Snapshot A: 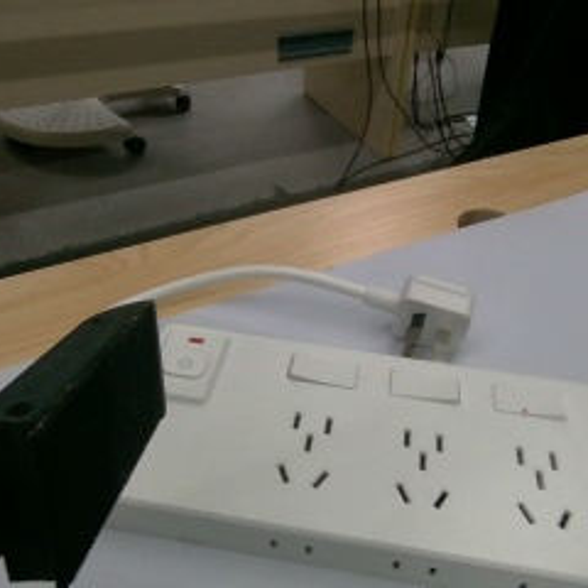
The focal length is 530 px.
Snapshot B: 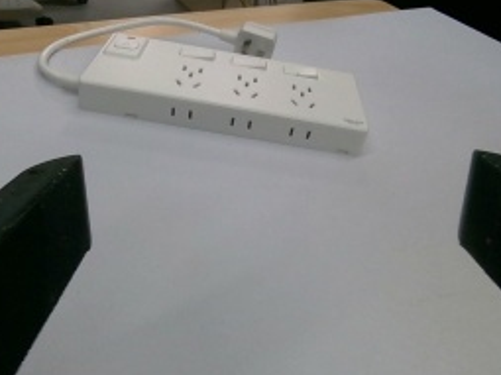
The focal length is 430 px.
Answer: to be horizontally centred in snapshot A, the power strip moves left.
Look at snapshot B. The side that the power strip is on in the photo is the left.
